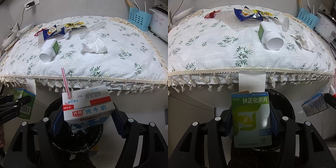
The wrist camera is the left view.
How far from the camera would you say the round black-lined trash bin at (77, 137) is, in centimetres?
39.6 centimetres
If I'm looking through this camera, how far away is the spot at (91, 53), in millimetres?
202 millimetres
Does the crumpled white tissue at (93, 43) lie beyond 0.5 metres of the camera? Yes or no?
no
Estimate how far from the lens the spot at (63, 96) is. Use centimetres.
10.4 centimetres
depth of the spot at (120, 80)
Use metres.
0.173 metres
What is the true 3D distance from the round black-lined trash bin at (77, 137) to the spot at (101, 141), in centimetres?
51.4 centimetres
